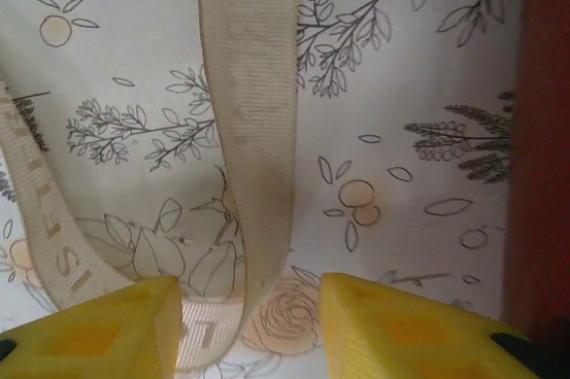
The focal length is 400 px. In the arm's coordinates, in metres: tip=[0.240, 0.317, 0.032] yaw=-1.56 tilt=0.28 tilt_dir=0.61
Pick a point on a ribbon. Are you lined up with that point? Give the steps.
Ribbon: pixel (248, 102)
Spot straight below the gripper: (256, 277)
Offset right in the image ≈ -0.003 m
Offset up in the image ≈ 0.043 m
Image right, in the arm's axes = (cos(yaw), sin(yaw)) = (cos(-1.56), sin(-1.56)) = (0.011, -1.000)
Image up, in the arm's axes = (-sin(yaw), cos(yaw)) = (1.000, 0.011)
Move = offset right * image right + offset up * image up = -0.003 * (0.011, -1.000) + 0.043 * (1.000, 0.011) = (0.043, 0.003) m
New position = tip + move = (0.240, 0.317) + (0.043, 0.003) = (0.283, 0.320) m
Distance to move = sqrt(0.043^2 + 0.003^2) = 0.043 m
Lined up (within 0.02 m)? 0.043 >= 0.02, so no
